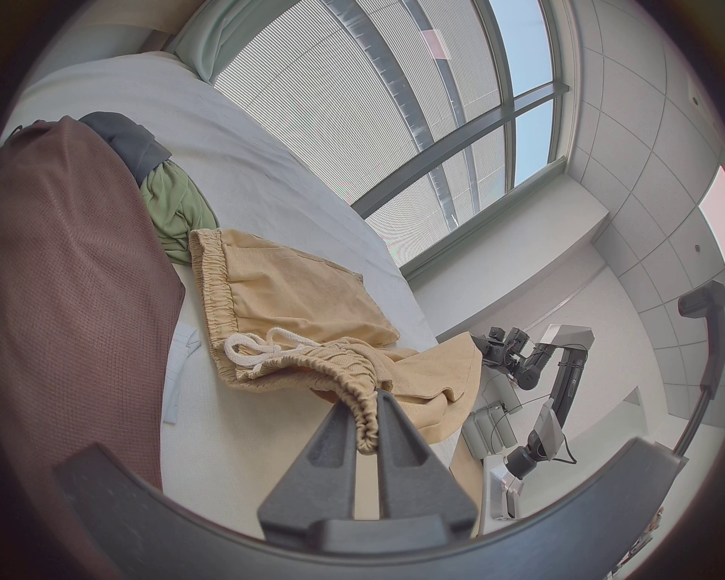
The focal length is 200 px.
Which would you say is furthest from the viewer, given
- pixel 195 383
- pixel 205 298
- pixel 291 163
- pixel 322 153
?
pixel 322 153

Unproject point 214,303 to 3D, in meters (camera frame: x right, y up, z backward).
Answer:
(-0.141, -0.012, -0.159)

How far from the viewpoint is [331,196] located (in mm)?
1023

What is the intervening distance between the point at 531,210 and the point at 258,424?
2816mm

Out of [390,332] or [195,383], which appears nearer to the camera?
[195,383]

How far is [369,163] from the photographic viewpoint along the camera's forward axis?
1264 mm

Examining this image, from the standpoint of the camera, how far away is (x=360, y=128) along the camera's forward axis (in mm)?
1018

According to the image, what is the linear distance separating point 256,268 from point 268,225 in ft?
0.537

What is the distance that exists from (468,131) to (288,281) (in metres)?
1.760

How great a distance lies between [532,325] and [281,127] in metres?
3.319

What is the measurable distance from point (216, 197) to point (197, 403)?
0.293 meters

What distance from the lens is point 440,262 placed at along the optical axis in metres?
2.178

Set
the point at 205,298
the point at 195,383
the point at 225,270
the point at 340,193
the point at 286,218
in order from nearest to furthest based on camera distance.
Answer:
the point at 195,383
the point at 205,298
the point at 225,270
the point at 286,218
the point at 340,193

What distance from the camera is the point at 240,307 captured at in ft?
0.574

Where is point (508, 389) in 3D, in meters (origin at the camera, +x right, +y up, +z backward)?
(1.793, -1.218, -1.884)

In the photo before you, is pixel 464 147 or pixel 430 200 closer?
pixel 464 147

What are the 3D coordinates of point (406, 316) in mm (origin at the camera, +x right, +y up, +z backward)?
(191, -115, -831)

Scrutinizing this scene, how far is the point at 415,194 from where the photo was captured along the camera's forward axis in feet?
5.091

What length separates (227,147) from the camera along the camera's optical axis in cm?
34.0

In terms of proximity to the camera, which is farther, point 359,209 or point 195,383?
point 359,209

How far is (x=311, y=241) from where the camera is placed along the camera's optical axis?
463mm

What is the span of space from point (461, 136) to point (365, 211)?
3.217 ft

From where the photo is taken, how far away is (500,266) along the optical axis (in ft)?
6.028
